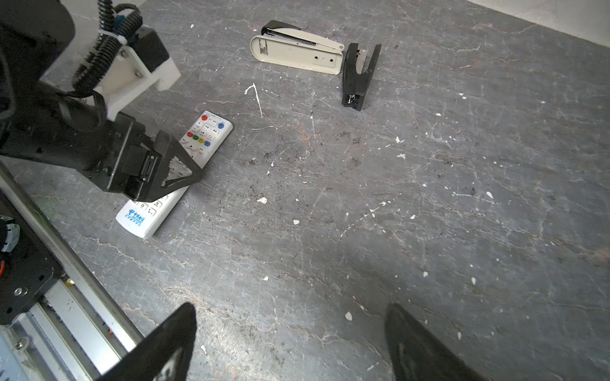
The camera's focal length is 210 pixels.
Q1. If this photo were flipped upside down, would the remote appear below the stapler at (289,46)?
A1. no

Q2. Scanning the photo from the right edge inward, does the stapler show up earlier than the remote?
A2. yes

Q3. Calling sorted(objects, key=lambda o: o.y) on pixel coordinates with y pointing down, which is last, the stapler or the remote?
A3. the remote

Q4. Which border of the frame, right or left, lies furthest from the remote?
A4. right

